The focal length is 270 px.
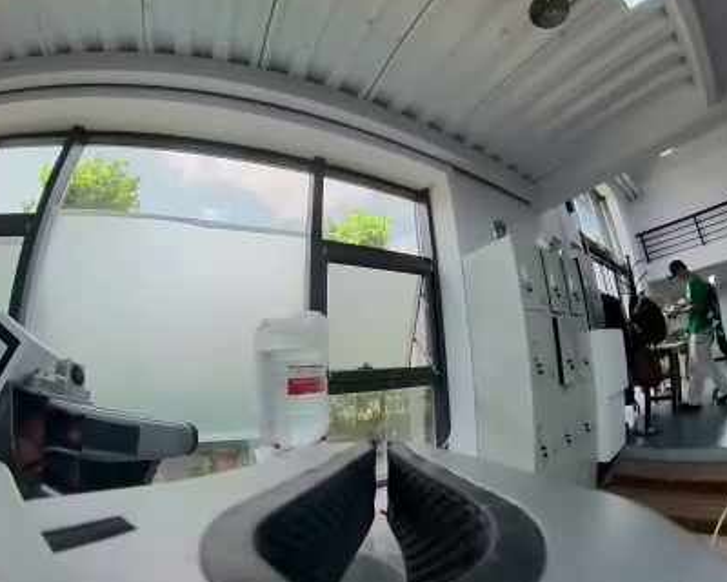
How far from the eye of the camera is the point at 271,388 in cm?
85.7

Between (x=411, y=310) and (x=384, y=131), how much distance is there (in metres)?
1.27

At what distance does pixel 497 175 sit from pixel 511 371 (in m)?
1.72

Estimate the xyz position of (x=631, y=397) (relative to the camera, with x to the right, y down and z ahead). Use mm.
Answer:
(2670, 1043, 1904)

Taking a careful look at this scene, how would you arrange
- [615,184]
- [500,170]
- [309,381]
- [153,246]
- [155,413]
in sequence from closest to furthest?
[309,381] → [155,413] → [153,246] → [500,170] → [615,184]

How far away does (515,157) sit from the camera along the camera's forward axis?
212.7cm

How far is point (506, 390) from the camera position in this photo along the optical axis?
1.33m

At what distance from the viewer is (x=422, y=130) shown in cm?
184.3

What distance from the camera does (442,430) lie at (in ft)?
5.64

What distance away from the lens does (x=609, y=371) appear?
1.48m

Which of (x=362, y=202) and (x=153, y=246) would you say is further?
(x=362, y=202)

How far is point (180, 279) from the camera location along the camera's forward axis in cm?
138.5

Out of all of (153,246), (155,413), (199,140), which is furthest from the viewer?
(199,140)

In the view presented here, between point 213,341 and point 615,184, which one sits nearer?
point 213,341

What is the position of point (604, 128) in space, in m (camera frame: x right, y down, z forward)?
(1.952, -1.383, 1.605)

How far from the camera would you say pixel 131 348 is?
1.20 meters

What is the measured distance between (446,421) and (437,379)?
302mm

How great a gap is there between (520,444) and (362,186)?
2002 millimetres

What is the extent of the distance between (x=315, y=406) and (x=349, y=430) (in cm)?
84.9

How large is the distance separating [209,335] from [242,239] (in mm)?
593

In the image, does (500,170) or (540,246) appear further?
(500,170)

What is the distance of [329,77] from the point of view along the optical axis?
1498 millimetres

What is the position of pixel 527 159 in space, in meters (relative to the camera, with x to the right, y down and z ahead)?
(1.476, -1.223, 2.124)
